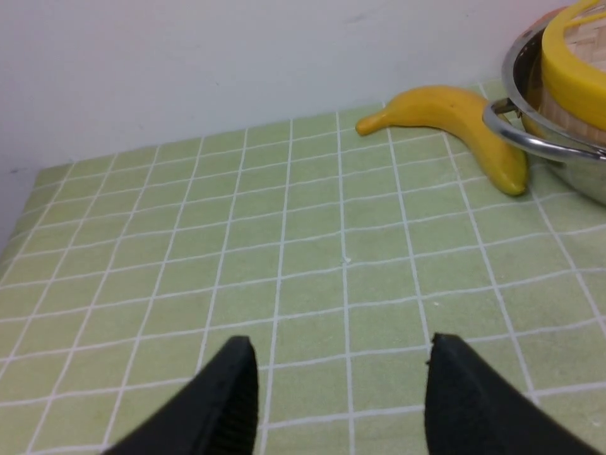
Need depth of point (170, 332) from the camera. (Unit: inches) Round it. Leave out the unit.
14
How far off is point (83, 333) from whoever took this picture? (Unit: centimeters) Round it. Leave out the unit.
38
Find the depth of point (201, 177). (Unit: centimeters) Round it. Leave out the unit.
51
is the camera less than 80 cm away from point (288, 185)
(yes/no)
Yes
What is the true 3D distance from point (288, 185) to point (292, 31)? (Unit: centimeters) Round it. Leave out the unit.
14
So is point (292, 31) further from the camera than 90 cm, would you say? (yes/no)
No
